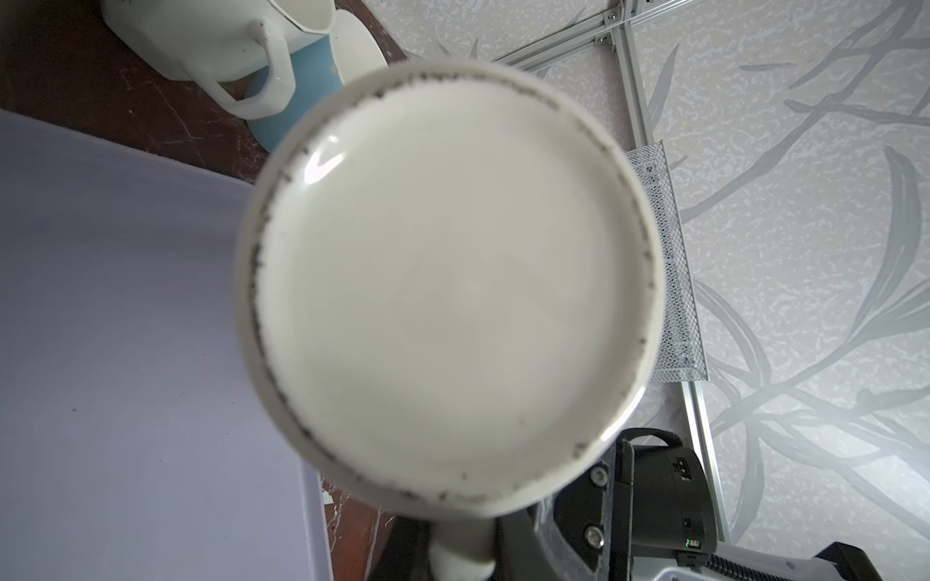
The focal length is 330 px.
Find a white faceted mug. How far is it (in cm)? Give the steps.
Location: (408, 214)
Edges: (284, 139), (614, 438)
Size in pixels = sqrt((614 - 284)**2 + (438 - 139)**2) = 445 px
Actual size ~ 7.6 cm
Distance = focal length * actual size / size in pixels = 330 * 7.6 / 445 = 5.6 cm
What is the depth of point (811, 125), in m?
0.528
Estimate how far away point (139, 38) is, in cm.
18.6
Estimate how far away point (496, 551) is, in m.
0.069
